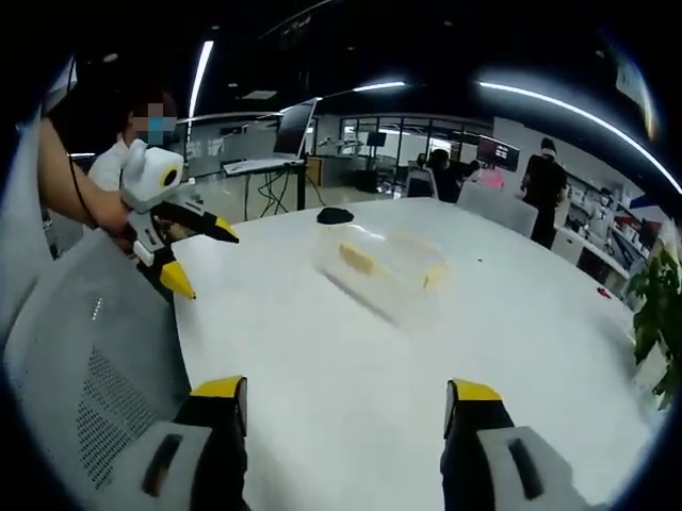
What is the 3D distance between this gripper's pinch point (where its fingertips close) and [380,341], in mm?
135

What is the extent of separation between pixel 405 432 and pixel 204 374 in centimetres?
20.7

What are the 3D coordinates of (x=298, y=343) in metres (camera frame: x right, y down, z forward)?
(-0.049, 0.082, 0.243)

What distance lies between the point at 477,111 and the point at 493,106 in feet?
1.787

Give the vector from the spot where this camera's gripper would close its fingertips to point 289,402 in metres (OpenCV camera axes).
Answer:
(-0.060, 0.066, 0.050)

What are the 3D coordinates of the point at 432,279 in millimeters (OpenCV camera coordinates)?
(109, 10, 256)

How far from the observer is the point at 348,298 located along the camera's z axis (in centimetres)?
32.2

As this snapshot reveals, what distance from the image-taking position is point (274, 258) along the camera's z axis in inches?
16.10

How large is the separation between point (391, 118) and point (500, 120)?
105.50 inches

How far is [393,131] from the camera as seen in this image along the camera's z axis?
467.2cm

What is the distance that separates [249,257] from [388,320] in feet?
0.932

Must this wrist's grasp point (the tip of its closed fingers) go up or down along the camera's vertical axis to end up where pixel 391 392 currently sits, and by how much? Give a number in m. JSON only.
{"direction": "down", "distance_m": 0.064}

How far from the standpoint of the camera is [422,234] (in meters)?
0.580

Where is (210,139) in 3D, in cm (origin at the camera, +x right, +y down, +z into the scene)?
(-313.6, -314.2, 398.2)

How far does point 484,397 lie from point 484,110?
565.2 cm

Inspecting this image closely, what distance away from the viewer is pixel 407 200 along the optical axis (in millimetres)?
963

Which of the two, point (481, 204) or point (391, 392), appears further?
point (481, 204)

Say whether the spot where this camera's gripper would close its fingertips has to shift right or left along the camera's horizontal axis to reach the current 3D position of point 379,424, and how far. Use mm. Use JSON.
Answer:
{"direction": "right", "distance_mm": 22}

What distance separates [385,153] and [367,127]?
3.013 feet

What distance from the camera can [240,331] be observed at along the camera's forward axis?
0.247 metres

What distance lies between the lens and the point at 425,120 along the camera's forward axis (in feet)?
14.006

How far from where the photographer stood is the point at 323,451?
139 mm

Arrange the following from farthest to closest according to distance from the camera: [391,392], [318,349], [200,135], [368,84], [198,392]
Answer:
[200,135], [368,84], [318,349], [391,392], [198,392]

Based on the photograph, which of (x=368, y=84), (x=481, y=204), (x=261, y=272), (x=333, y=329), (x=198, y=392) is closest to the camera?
(x=198, y=392)

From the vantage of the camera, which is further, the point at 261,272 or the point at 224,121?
the point at 224,121

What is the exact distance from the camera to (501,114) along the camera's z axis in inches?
115.12

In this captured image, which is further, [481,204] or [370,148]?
[370,148]
